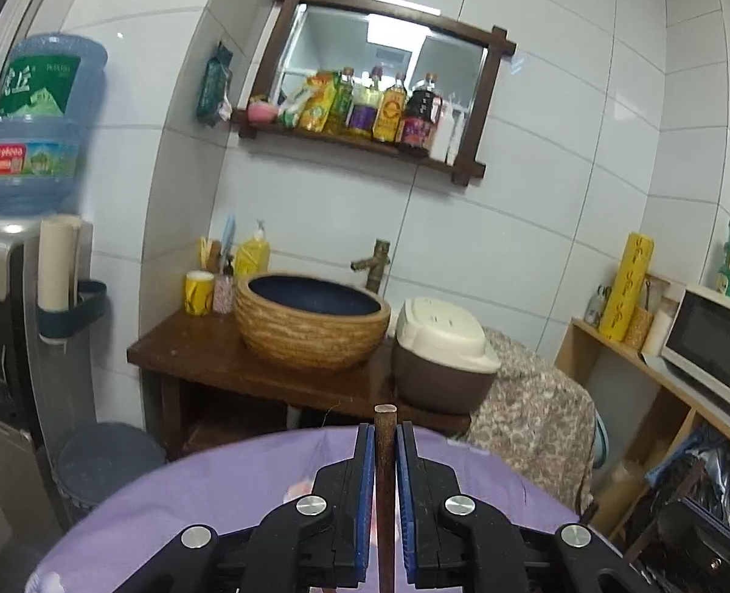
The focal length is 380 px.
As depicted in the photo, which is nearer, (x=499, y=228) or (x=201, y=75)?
(x=201, y=75)

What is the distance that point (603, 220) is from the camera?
1131 mm

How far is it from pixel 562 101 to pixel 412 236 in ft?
2.388

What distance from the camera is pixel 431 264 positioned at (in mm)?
1167

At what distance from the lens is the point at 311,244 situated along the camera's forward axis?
1140 mm

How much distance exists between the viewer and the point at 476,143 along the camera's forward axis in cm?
104.2

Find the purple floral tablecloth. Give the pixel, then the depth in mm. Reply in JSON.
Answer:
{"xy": [172, 515], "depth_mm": 346}

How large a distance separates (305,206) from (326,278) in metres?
0.233

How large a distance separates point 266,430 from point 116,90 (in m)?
0.972

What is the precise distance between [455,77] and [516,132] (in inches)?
10.41

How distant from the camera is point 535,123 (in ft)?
3.446

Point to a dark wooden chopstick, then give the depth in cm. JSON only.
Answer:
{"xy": [385, 515], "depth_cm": 11.2}

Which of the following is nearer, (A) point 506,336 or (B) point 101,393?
(B) point 101,393

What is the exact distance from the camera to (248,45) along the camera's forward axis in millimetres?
912

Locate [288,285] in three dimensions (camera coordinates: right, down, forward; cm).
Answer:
(-21.4, -3.3, 102.7)

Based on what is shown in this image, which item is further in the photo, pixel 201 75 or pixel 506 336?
pixel 506 336

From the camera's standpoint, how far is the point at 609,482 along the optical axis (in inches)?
36.17

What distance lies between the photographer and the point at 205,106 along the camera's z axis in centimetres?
75.7

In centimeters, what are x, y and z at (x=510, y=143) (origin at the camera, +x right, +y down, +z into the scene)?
(45.5, -50.4, 107.2)
